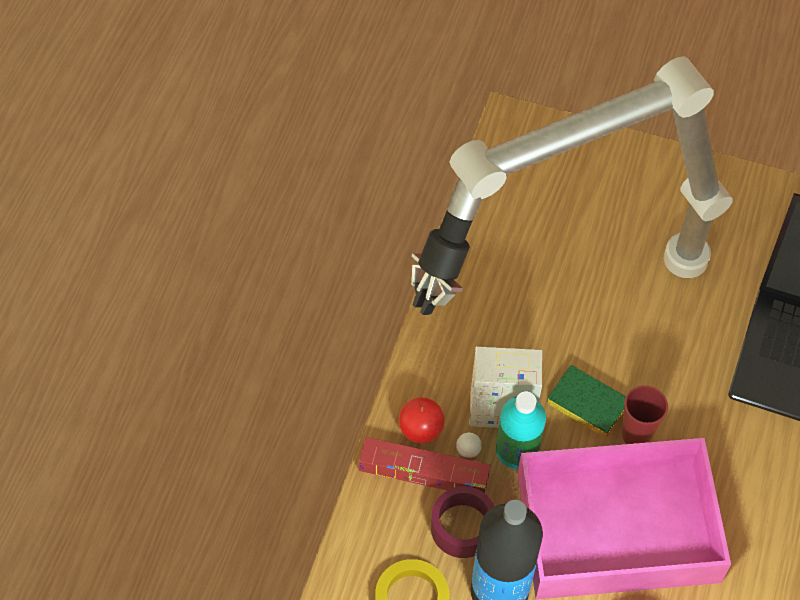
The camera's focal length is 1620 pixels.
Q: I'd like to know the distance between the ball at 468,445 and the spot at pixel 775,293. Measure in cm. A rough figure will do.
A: 60
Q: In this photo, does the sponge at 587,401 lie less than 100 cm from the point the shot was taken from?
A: nope
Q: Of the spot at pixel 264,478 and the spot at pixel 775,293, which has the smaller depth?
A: spot at pixel 775,293
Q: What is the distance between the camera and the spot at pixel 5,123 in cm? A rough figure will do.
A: 389
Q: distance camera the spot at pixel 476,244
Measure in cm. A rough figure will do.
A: 275
